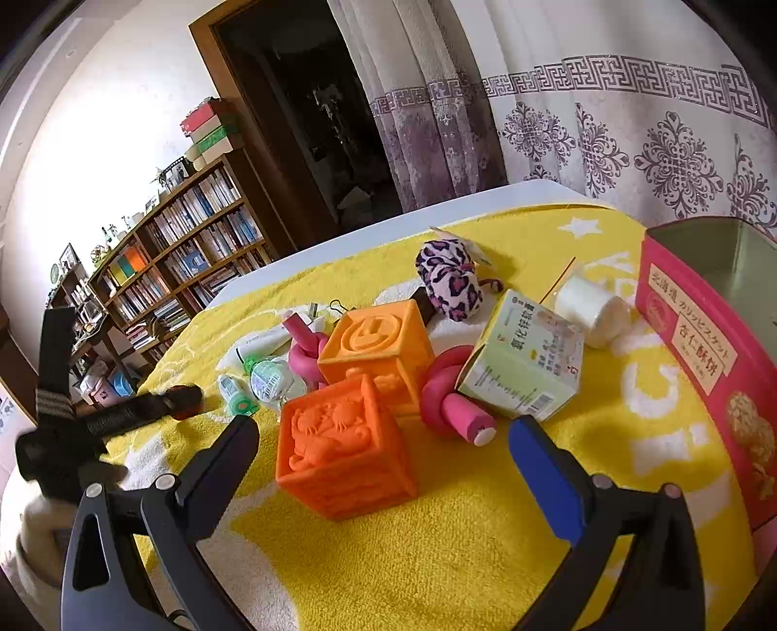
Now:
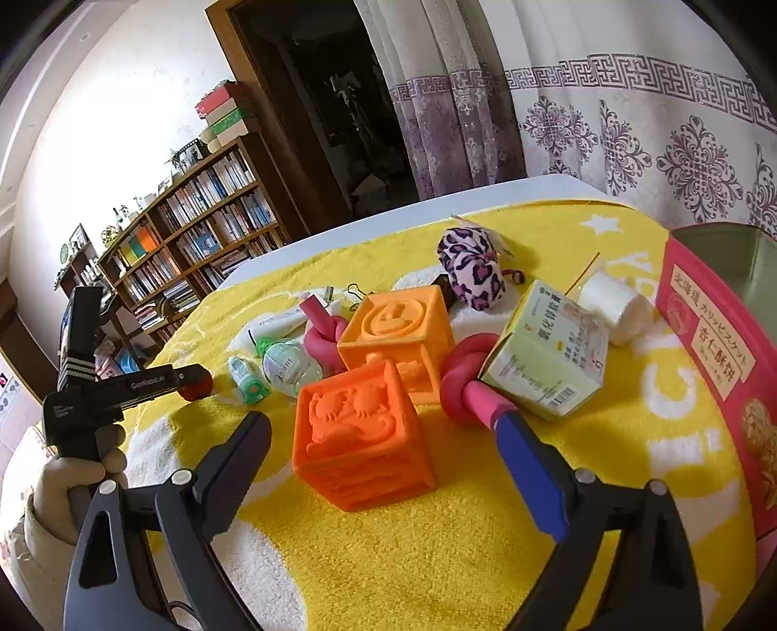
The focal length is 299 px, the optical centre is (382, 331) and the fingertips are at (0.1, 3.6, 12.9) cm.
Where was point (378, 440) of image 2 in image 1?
[356, 451]
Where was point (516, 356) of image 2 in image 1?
[490, 366]
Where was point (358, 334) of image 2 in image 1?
[337, 350]
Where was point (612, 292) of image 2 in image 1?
[588, 295]
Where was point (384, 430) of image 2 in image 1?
[362, 442]
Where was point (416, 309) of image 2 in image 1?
[392, 324]
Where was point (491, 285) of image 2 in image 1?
[467, 295]
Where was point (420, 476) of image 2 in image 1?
[400, 485]
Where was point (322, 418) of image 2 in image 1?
[303, 432]
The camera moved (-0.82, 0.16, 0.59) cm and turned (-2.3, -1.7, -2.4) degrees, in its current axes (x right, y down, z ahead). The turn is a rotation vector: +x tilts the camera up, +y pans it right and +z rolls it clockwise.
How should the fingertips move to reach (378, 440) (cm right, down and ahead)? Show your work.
Same point in image 1: (356, 451)
Lens distortion: too large to triangulate
Estimated depth ≈ 11.1 cm
Right of the camera ≈ -0.2 cm
Down from the camera ≈ 4.2 cm
Offset = (right, down, depth) - fingertips = (-0.2, 4.2, 11.1) - (0.1, 3.6, 12.9) = (-0.3, 0.6, -1.8) cm
If I closed now, would that point be between the fingertips? yes
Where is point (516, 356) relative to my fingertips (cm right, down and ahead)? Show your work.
Same point in image 1: (490, 366)
Lens distortion: too large to triangulate
Estimated depth ≈ 12.2 cm
Right of the camera ≈ 5.9 cm
Down from the camera ≈ 1.1 cm
Offset = (right, down, depth) - fingertips = (5.9, 1.1, 12.2) - (0.1, 3.6, 12.9) = (5.8, -2.5, -0.7) cm
If I closed now, would that point be between the fingertips? no
